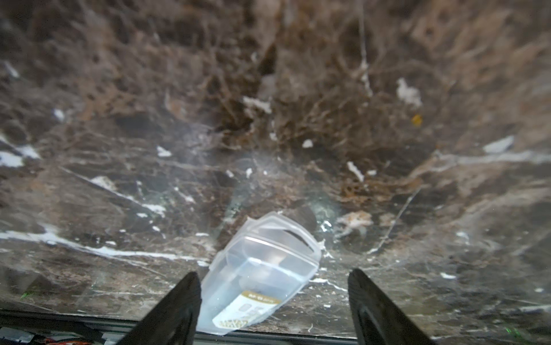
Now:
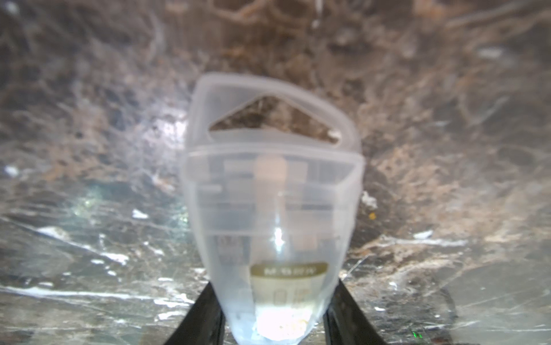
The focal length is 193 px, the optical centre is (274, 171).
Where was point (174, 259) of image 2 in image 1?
[204, 208]
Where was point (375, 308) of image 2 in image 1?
[442, 274]
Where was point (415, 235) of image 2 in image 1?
[486, 148]
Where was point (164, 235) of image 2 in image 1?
[189, 177]
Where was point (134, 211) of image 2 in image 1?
[158, 149]
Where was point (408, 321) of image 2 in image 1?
[493, 298]
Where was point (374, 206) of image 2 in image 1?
[418, 103]
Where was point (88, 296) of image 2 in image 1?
[144, 257]
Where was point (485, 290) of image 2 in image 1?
out of view
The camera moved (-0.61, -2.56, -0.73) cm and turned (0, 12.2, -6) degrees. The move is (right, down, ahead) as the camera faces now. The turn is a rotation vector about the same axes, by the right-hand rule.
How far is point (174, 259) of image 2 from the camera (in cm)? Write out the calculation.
Match in image 1: (204, 208)
Lens distortion: small, but non-square pixels can throw off triangulation
Depth ≈ 8.7 cm
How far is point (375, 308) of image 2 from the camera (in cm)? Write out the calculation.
Match in image 1: (442, 274)
Lens distortion: small, but non-square pixels can throw off triangulation
Depth ≈ 13.5 cm
